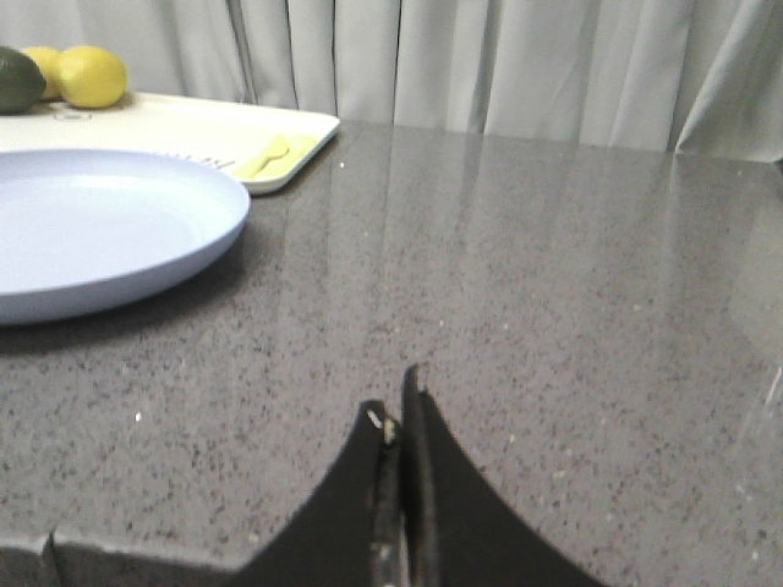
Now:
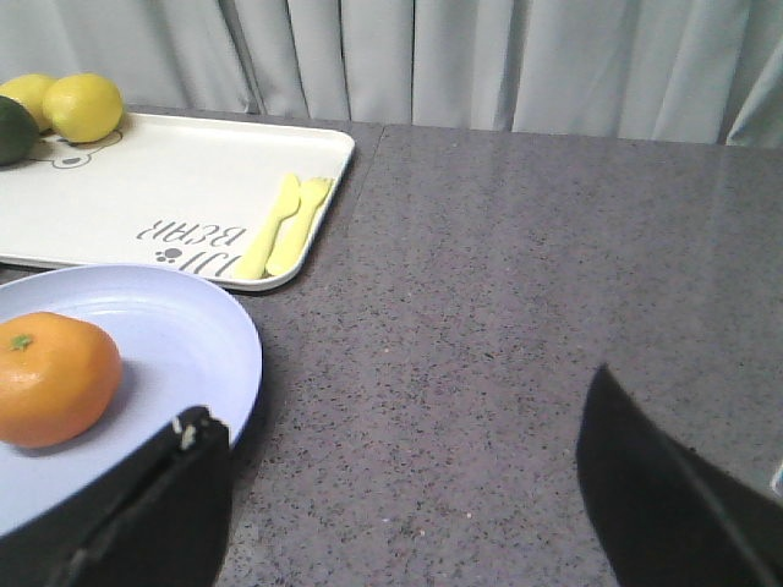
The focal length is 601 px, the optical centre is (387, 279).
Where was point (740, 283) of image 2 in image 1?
[690, 221]
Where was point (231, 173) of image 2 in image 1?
[224, 132]
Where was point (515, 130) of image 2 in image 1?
[486, 133]
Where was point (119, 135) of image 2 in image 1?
[119, 107]
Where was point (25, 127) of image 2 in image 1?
[31, 79]
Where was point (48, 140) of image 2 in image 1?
[52, 105]
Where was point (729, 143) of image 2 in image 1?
[678, 152]
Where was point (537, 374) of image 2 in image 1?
[507, 255]
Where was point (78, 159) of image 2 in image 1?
[80, 117]
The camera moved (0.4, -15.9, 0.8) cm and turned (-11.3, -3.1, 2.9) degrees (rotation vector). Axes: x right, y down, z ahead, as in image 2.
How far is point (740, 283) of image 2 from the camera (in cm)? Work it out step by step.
Match in image 1: (690, 221)
Lens distortion: small
Corrected for the turn = (690, 221) rotated by (11.3, 3.1, -2.9) degrees = (740, 76)
Disparity in y = 76 - 283 = -207 px
Pixels from centre = 76 - 279 = -203 px
Depth = (focal length · move down - pixels from centre · move ahead) / disparity = (601 · (-15.9) - (-203) · 0.8) / (-207) = (-9555.9 - (-162.4)) / (-207) = -9393.5 / (-207) = 45.4 cm
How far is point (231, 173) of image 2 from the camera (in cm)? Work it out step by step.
Match in image 1: (224, 132)
Lens distortion: small
Corrected for the turn = (224, 132) rotated by (11.3, 3.1, -2.9) degrees = (238, 10)
Disparity in y = 10 - 173 = -163 px
Pixels from centre = 10 - 279 = -269 px
Depth = (focal length · move down - pixels from centre · move ahead) / disparity = (601 · (-15.9) - (-269) · 0.8) / (-163) = (-9555.9 - (-215.2)) / (-163) = -9340.7 / (-163) = 57.3 cm
